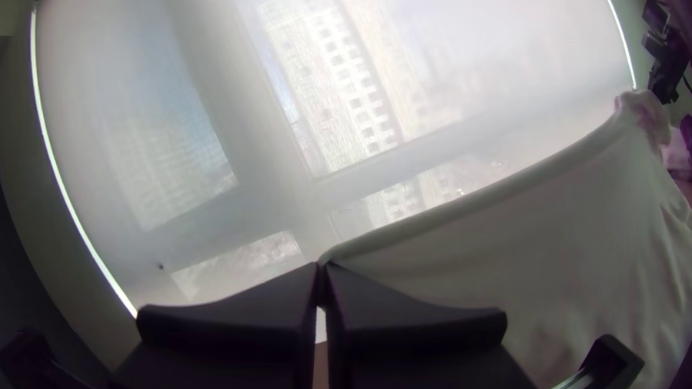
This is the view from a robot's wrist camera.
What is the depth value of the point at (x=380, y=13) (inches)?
Maybe 15.2 inches.
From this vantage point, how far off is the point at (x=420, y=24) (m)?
Looks like 0.397 meters.
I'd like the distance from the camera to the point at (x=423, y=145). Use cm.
The camera is 45.6 centimeters from the point at (x=423, y=145).
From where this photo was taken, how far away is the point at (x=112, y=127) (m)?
Somewhere near 0.395 meters.
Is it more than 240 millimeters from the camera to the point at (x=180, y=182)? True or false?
true
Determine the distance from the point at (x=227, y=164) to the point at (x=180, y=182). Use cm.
It's about 10.9 centimeters.
